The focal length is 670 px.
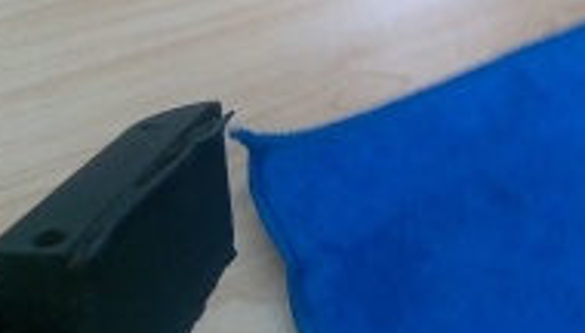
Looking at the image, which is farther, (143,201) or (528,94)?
(528,94)

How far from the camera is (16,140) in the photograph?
0.763ft

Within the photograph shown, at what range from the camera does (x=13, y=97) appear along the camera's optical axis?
0.243 m

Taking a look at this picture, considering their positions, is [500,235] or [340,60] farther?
[340,60]

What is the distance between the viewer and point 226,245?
0.100 m

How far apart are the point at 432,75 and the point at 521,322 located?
0.098 meters

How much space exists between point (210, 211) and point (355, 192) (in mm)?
127

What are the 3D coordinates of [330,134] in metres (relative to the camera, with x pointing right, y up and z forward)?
(0.014, 0.011, 0.230)

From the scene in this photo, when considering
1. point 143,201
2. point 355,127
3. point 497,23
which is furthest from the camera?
point 497,23

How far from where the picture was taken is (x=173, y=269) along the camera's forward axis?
86 mm

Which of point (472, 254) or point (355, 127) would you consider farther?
point (355, 127)

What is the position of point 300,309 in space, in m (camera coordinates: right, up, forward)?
(0.003, -0.039, 0.193)

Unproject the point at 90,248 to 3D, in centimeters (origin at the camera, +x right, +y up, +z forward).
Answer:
(-1.8, -0.7, 6.9)

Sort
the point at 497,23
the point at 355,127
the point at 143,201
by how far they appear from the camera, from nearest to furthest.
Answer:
the point at 143,201 < the point at 355,127 < the point at 497,23

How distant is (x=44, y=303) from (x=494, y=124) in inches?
7.46

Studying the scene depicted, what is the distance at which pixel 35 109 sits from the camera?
24.0 cm

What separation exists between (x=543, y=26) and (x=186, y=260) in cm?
21.9

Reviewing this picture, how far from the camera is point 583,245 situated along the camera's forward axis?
0.204 m

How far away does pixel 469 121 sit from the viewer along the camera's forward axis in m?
0.233

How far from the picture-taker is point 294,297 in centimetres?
19.4

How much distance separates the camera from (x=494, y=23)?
0.858 ft

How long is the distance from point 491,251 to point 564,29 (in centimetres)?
11.2
